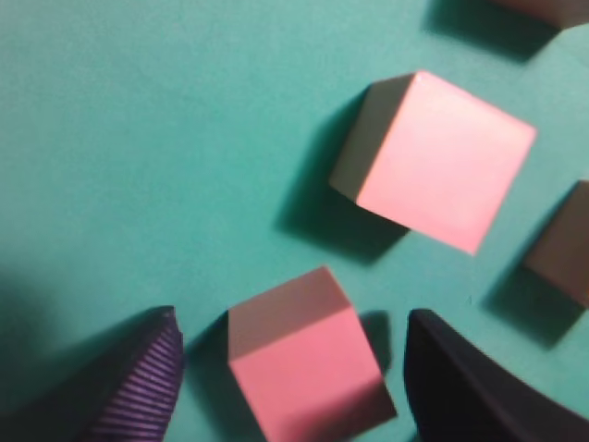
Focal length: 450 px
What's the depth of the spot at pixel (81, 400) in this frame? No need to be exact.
75 mm.

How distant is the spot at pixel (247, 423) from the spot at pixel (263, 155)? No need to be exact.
79 mm.

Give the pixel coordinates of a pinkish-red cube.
(307, 369)

